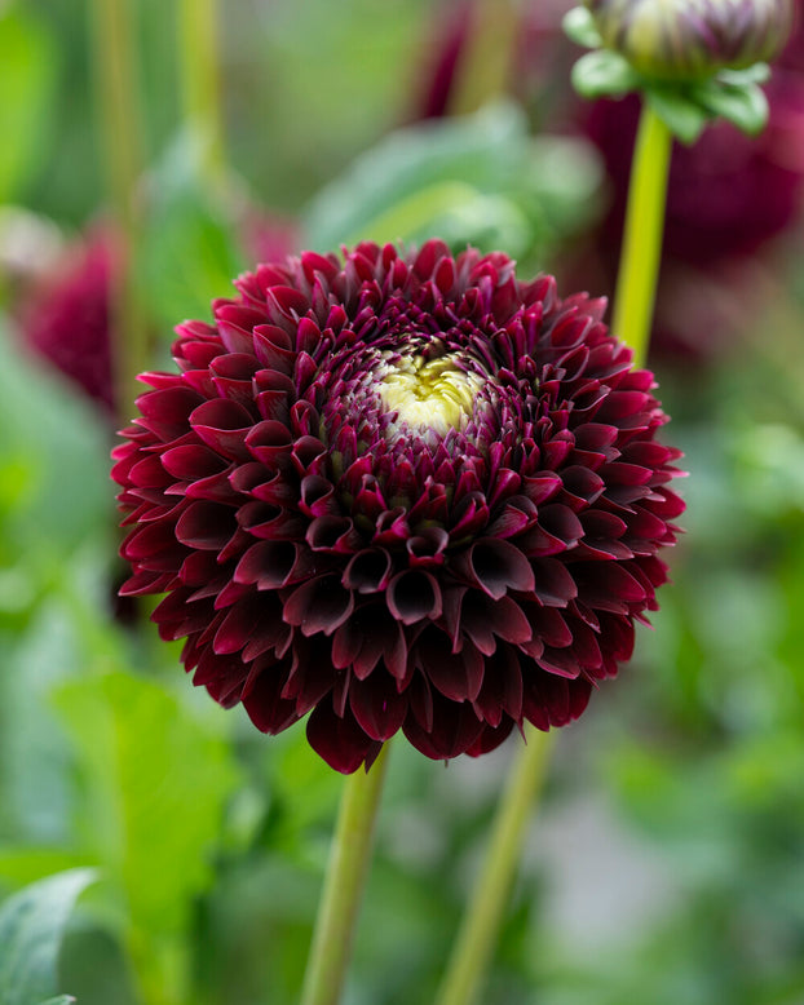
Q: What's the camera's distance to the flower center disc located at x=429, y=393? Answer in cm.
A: Maybe 28.2 centimeters.
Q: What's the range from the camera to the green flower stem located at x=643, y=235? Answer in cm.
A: I'd say 34.4 centimeters.
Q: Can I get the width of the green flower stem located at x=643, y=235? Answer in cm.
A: Around 0.7 centimeters across.
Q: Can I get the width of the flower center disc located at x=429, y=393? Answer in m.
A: About 0.014 meters.
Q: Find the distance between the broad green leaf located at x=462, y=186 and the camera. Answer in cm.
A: The depth is 43.1 centimeters.
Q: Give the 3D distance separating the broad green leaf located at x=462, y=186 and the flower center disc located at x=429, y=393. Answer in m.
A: About 0.159 meters, straight-line.
